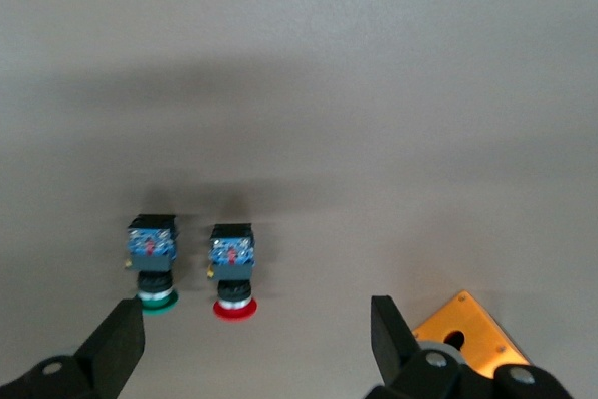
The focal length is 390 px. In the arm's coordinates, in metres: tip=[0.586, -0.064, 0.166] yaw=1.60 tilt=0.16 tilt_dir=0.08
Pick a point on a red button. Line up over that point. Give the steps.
Red button: at (233, 275)
Going straight down, the gripper lands at: (266, 176)
Gap right in the picture ≈ -0.028 m
Gap up in the picture ≈ -0.078 m
Picture right, in the arm's axes = (cos(yaw), sin(yaw)) = (cos(1.60), sin(1.60)) = (-0.029, 1.000)
Picture up, in the arm's axes = (-sin(yaw), cos(yaw)) = (-1.000, -0.029)
Move = gap right × picture right + gap up × picture up = -0.028 × (-0.029, 1.000) + (-0.078) × (-1.000, -0.029) = (0.079, -0.026) m
New position = tip + move = (0.586, -0.064) + (0.079, -0.026) = (0.665, -0.090) m
Length of the move = √(0.079² + (-0.026)²) = 0.083 m
Lined up already (within 0.02 m)? 0.083 ≥ 0.02, so no
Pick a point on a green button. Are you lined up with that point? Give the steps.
Green button: at (154, 265)
Going straight down, the gripper lands at: (266, 176)
Gap right in the picture ≈ -0.094 m
Gap up in the picture ≈ -0.068 m
Picture right, in the arm's axes = (cos(yaw), sin(yaw)) = (cos(1.60), sin(1.60)) = (-0.029, 1.000)
Picture up, in the arm's axes = (-sin(yaw), cos(yaw)) = (-1.000, -0.029)
Move = gap right × picture right + gap up × picture up = -0.094 × (-0.029, 1.000) + (-0.068) × (-1.000, -0.029) = (0.071, -0.092) m
New position = tip + move = (0.586, -0.064) + (0.071, -0.092) = (0.657, -0.156) m
Length of the move = √(0.071² + (-0.092)²) = 0.116 m
Lined up (within 0.02 m)? 0.116 ≥ 0.02, so no
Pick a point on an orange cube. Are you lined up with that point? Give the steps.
Orange cube: at (465, 328)
Going straight down, the gripper lands at: (266, 176)
Gap right in the picture ≈ 0.173 m
Gap up in the picture ≈ -0.132 m
Picture right, in the arm's axes = (cos(yaw), sin(yaw)) = (cos(1.60), sin(1.60)) = (-0.029, 1.000)
Picture up, in the arm's axes = (-sin(yaw), cos(yaw)) = (-1.000, -0.029)
Move = gap right × picture right + gap up × picture up = 0.173 × (-0.029, 1.000) + (-0.132) × (-1.000, -0.029) = (0.127, 0.177) m
New position = tip + move = (0.586, -0.064) + (0.127, 0.177) = (0.713, 0.113) m
Length of the move = √(0.127² + 0.177²) = 0.218 m
Lined up (within 0.02 m)? 0.218 ≥ 0.02, so no
